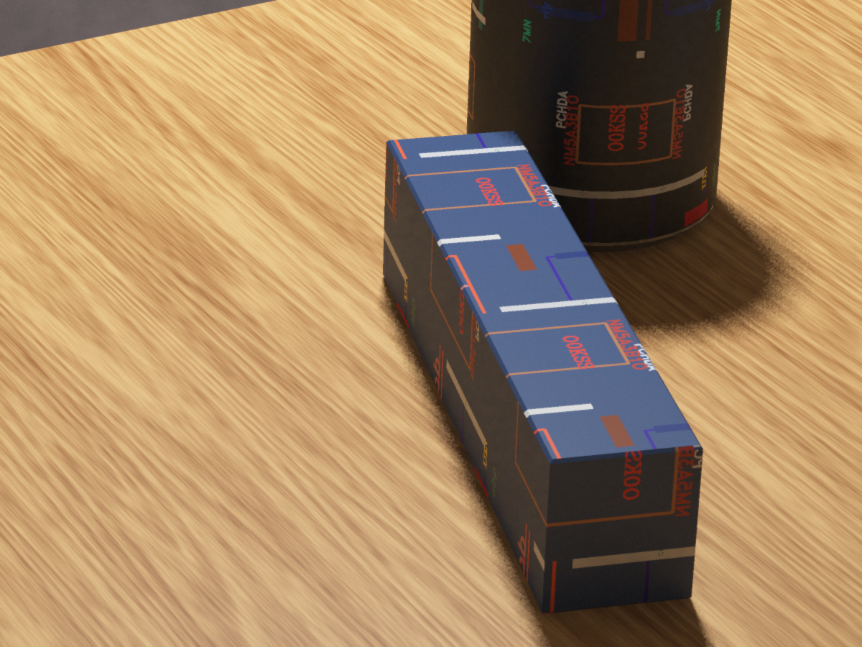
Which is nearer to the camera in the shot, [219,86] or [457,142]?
[457,142]

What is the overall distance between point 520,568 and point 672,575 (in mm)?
39

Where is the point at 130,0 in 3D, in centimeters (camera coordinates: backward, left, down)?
(-243.7, 21.9, -23.6)

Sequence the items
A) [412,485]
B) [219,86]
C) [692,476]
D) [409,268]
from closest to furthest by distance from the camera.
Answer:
[692,476] < [412,485] < [409,268] < [219,86]

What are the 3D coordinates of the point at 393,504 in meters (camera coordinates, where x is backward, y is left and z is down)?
(-0.833, 0.009, 0.045)

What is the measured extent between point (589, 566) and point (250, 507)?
0.306 ft

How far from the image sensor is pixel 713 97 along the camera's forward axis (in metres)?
0.949

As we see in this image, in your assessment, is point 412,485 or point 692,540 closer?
point 692,540

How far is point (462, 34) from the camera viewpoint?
3.570 ft

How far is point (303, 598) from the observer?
31.29 inches

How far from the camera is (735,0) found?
44.06 inches

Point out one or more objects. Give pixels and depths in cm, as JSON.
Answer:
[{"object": "box", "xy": [541, 375], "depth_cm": 80.5}]

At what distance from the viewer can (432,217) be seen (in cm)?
87.8

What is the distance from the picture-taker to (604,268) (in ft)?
3.108

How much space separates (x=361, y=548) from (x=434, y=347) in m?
0.084

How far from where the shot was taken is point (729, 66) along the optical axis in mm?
1072

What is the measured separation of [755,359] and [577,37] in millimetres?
102

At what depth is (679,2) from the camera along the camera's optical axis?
920 mm
